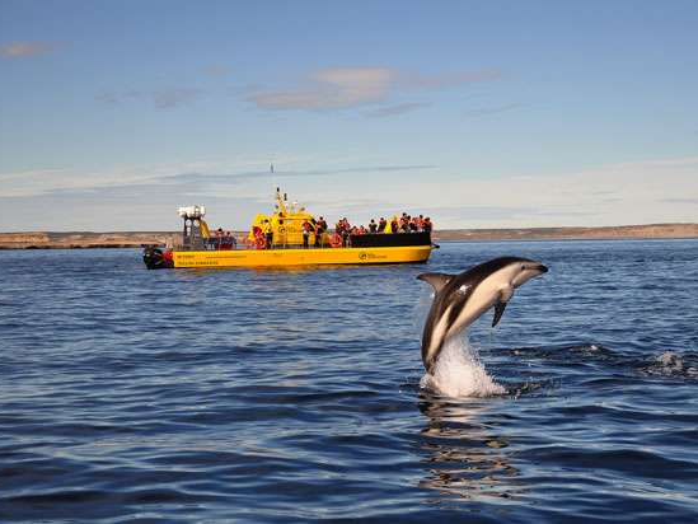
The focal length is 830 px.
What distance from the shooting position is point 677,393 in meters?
13.4

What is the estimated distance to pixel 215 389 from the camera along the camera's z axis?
14.4 meters

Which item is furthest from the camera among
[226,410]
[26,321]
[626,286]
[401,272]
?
[401,272]

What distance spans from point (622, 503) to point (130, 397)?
28.1ft

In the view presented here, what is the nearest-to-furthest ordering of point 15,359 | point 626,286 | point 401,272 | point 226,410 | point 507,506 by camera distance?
point 507,506
point 226,410
point 15,359
point 626,286
point 401,272

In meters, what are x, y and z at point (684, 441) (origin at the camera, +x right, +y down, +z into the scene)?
(4.11, 2.20, 10.16)

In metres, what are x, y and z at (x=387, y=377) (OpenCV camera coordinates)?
(0.71, 2.14, 15.47)

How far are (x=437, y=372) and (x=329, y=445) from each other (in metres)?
4.65

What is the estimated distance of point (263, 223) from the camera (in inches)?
2558

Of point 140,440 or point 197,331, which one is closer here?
point 140,440

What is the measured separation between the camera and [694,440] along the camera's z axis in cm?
1021

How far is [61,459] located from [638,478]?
21.0ft

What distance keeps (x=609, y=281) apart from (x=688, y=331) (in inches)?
1113

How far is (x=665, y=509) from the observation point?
24.9ft

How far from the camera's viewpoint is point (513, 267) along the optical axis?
470 inches

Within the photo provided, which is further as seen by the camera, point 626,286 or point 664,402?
point 626,286

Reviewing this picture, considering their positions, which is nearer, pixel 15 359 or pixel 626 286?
pixel 15 359

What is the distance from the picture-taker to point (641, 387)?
45.8 ft

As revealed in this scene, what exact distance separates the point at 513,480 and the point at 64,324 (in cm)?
2110

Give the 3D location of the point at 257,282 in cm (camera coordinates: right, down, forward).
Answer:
(-541, 124, 4942)

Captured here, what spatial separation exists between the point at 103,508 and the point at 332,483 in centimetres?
224

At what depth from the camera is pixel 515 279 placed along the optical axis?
1192 cm

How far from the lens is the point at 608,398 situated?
42.6ft
